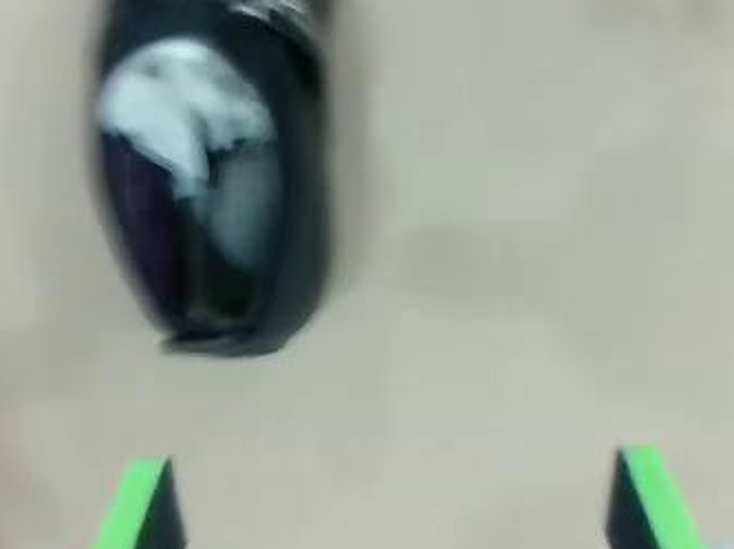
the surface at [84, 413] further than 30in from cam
no
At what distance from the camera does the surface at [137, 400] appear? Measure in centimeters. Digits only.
37.5
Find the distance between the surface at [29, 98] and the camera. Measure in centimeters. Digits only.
35.0
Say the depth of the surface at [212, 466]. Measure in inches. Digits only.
14.9
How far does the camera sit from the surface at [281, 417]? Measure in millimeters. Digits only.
368
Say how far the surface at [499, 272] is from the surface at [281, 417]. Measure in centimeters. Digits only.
12.1
